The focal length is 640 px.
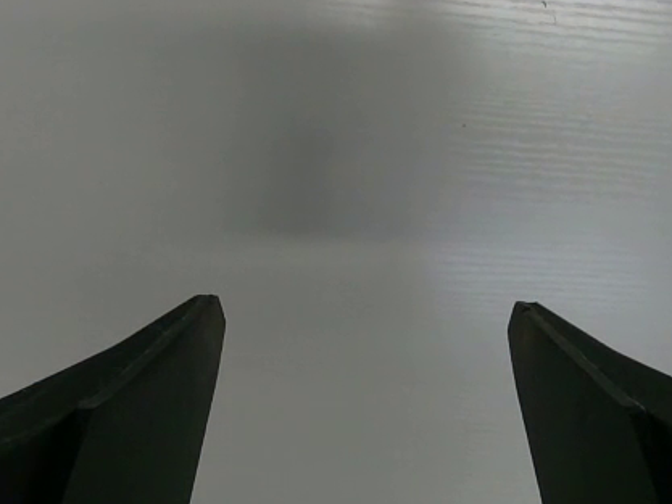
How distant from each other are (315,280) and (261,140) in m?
0.077

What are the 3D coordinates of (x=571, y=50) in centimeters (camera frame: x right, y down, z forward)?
(10.5, -9.0, 27.3)

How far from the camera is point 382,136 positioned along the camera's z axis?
297 mm

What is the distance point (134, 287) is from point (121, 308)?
1.6 cm

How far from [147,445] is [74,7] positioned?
0.250 m

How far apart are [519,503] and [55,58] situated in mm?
350

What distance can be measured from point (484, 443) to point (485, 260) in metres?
0.115

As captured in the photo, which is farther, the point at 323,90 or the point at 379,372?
the point at 379,372

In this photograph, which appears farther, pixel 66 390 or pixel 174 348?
pixel 174 348

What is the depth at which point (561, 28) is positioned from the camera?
10.61 inches

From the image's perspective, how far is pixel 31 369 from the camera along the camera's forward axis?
37.3cm

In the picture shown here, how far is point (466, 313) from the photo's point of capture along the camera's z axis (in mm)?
331

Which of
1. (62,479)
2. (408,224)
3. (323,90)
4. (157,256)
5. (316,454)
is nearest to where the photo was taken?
(62,479)

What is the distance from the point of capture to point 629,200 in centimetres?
29.8

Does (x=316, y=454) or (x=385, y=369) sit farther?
(x=316, y=454)

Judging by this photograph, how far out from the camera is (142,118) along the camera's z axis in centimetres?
30.6

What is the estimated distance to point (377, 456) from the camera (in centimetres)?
37.4

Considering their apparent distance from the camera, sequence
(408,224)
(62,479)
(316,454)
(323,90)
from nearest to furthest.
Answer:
1. (62,479)
2. (323,90)
3. (408,224)
4. (316,454)

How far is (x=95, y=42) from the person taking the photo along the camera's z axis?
0.964 feet

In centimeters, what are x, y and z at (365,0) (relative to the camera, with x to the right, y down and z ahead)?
(1.3, -11.1, 27.4)

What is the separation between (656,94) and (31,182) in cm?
30.6

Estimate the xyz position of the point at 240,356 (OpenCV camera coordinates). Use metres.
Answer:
(-0.052, 0.057, 0.355)

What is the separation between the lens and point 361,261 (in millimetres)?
325
